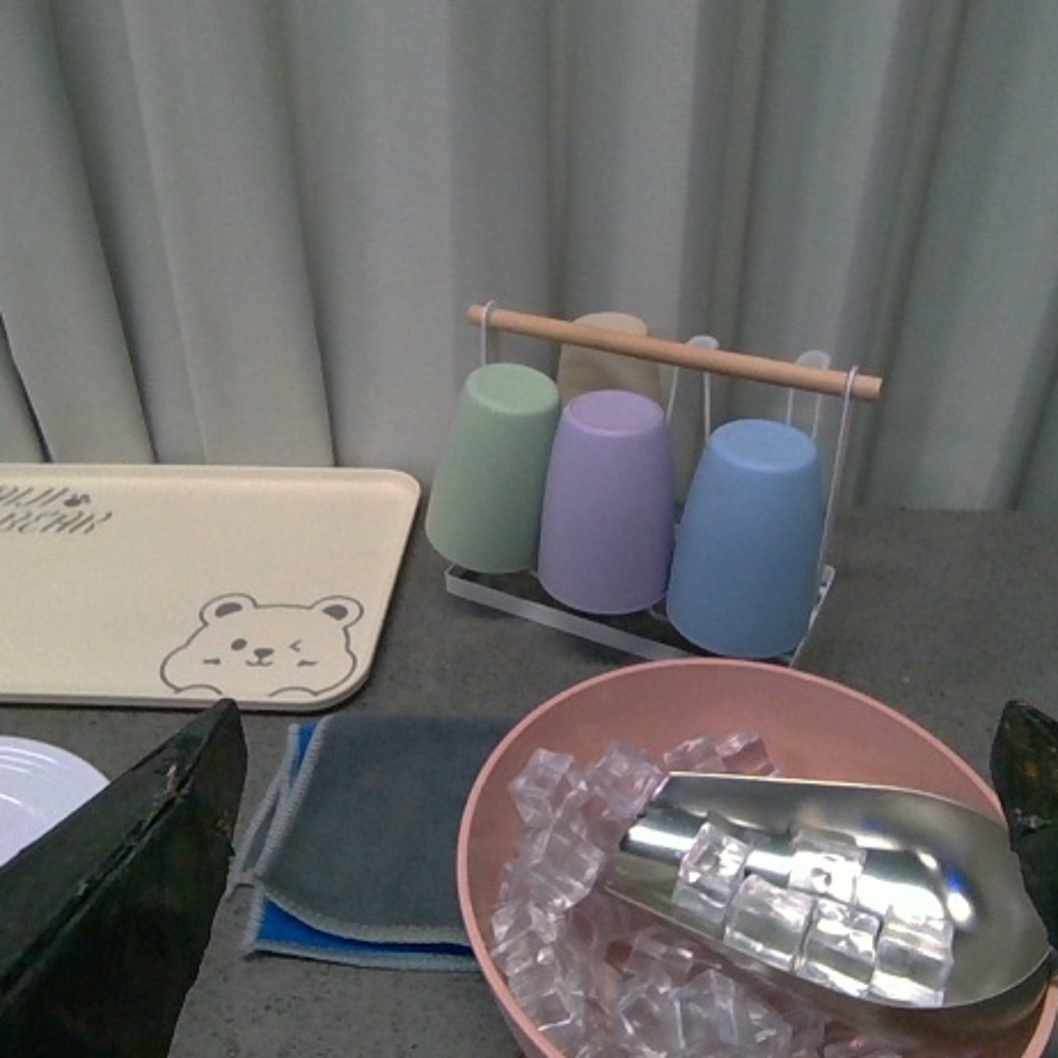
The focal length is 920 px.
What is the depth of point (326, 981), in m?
0.374
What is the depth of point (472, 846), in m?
0.321
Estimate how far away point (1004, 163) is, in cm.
60.1
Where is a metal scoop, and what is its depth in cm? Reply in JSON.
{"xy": [940, 853], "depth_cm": 30.7}
